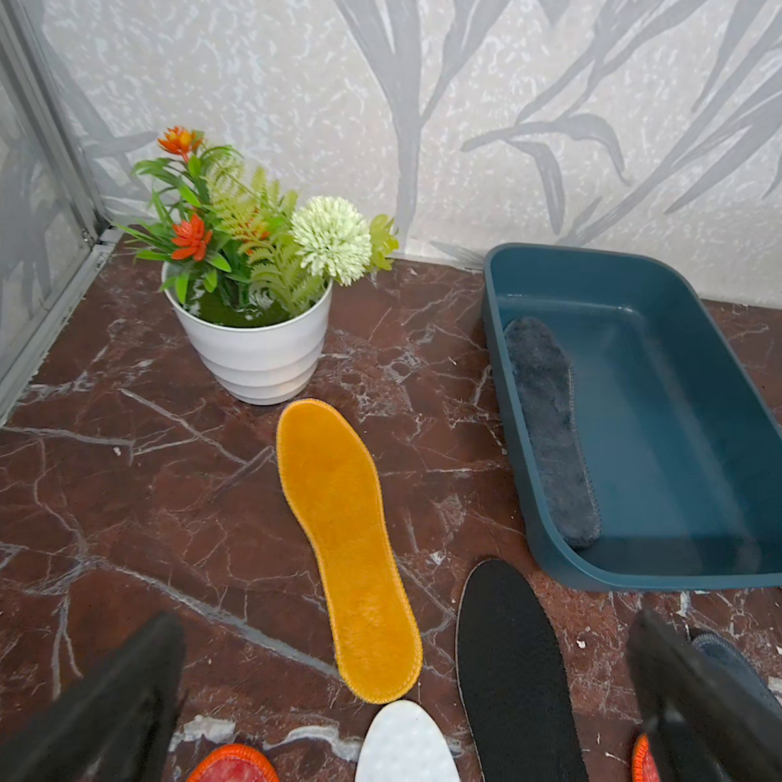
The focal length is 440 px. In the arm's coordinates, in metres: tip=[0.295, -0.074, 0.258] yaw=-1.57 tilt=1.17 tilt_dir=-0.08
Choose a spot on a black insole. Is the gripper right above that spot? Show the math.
Black insole: pixel (510, 666)
Where the gripper would land: (347, 729)
Error right in the picture ≈ 0.112 m
Error up in the picture ≈ 0.034 m
Picture right, in the arm's axes = (cos(yaw), sin(yaw)) = (cos(-1.57), sin(-1.57)) = (0.001, -1.000)
Picture up, in the arm's axes = (-sin(yaw), cos(yaw)) = (1.000, 0.001)
Move = error right × picture right + error up × picture up = 0.112 × (0.001, -1.000) + 0.034 × (1.000, 0.001) = (0.034, -0.112) m
Goal = tip + move = (0.295, -0.074) + (0.034, -0.112) = (0.329, -0.186) m
Length of the move = √(0.034² + (-0.112)²) = 0.117 m
Lined up (within 0.02 m)? 0.117 ≥ 0.02, so no
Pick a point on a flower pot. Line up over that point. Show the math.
Flower pot: pixel (262, 362)
Where the gripper would land: (347, 729)
Error right in the picture ≈ -0.089 m
Error up in the picture ≈ 0.214 m
Picture right, in the arm's axes = (cos(yaw), sin(yaw)) = (cos(-1.57), sin(-1.57)) = (0.001, -1.000)
Picture up, in the arm's axes = (-sin(yaw), cos(yaw)) = (1.000, 0.001)
Move = error right × picture right + error up × picture up = -0.089 × (0.001, -1.000) + 0.214 × (1.000, 0.001) = (0.214, 0.089) m
Goal = tip + move = (0.295, -0.074) + (0.214, 0.089) = (0.509, 0.015) m
Length of the move = √(0.214² + 0.089²) = 0.232 m
Lined up already (within 0.02 m)? 0.232 ≥ 0.02, so no
